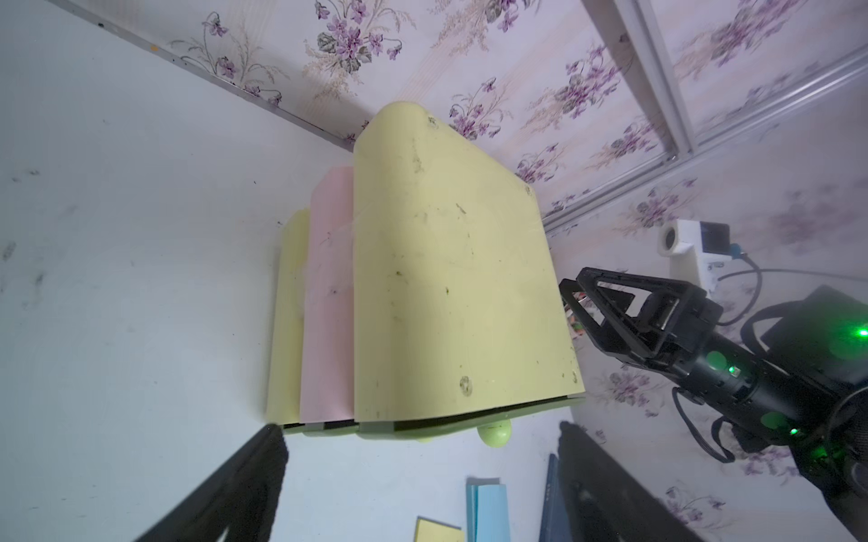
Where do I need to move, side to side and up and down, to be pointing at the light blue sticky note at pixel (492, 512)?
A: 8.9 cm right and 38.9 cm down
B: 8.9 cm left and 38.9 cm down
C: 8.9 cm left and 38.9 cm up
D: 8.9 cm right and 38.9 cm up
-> A: 8.9 cm right and 38.9 cm down
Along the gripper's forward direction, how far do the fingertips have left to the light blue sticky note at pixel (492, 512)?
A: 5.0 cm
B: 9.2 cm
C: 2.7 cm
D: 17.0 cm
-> D: 17.0 cm
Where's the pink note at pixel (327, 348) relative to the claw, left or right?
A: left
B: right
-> A: left
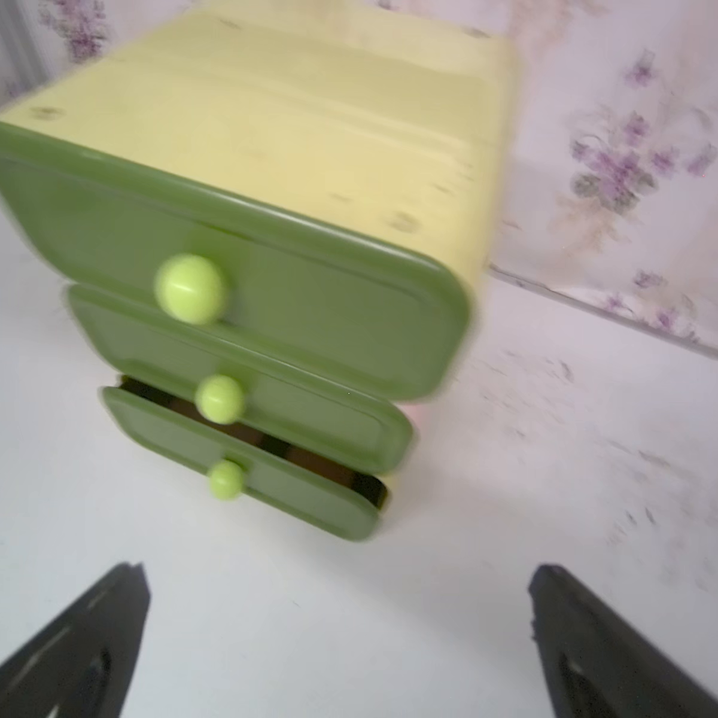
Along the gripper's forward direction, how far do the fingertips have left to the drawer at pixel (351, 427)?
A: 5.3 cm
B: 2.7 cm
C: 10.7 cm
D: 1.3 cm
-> C: 10.7 cm
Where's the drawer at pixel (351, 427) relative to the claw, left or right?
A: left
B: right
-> B: right
